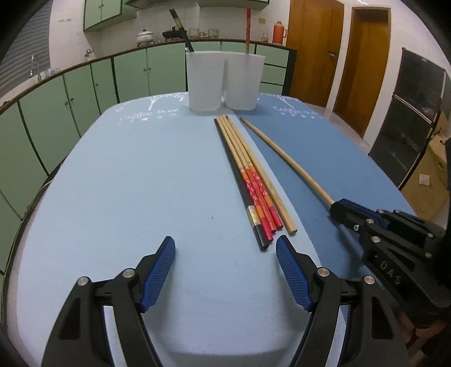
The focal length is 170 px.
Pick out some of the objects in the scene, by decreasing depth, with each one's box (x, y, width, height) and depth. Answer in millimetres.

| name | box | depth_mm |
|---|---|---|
| green cabinet | [147, 43, 39, 52] | 1445 |
| green cabinet | [114, 49, 36, 53] | 1415 |
| green cabinet | [256, 45, 33, 22] | 1391 |
| green cabinet | [90, 59, 28, 54] | 1265 |
| white plastic cup | [224, 52, 41, 58] | 273 |
| white plastic cup | [186, 51, 40, 60] | 253 |
| red and wooden chopstick | [218, 115, 59, 118] | 148 |
| red and wooden chopstick | [226, 116, 57, 114] | 141 |
| red and wooden chopstick | [215, 116, 58, 126] | 132 |

